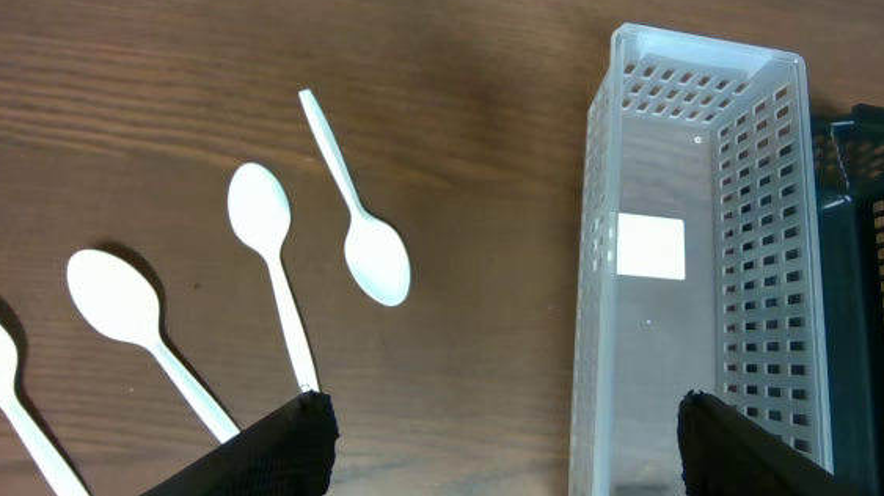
Which vertical direction in image space increases the gripper's clearance from the white spoon located at (x=52, y=465)? up
Horizontal position check: is the white container located at (x=702, y=280) right or left of the white spoon located at (x=52, y=465) in the image? right
When the white container located at (x=702, y=280) is moved to the white spoon located at (x=52, y=465), is the motion up or down in the image? down
Does 0.08 meters of forward motion undershoot the white spoon located at (x=52, y=465), in terms of where the gripper's fingertips end up? Yes.
